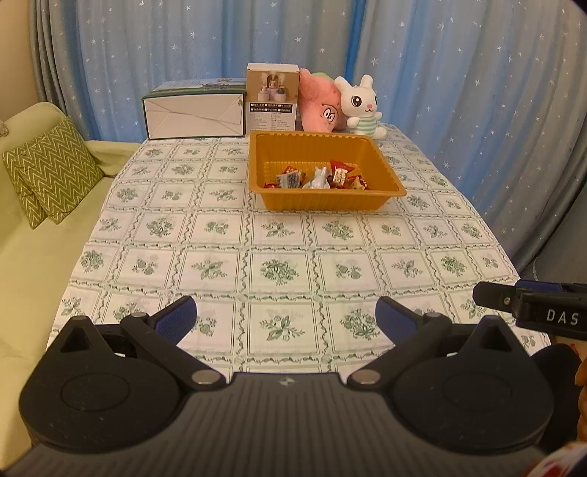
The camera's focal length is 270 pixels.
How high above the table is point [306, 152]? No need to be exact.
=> 0.03 m.
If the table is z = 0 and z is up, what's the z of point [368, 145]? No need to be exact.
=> 0.06 m.
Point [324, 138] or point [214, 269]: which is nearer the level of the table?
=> Point [214, 269].
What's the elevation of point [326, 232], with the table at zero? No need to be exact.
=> 0.00 m.
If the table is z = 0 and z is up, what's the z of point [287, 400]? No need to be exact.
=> 0.25 m.
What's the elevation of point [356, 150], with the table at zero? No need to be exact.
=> 0.04 m.
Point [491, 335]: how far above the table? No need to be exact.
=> 0.24 m.
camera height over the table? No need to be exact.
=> 0.31 m.
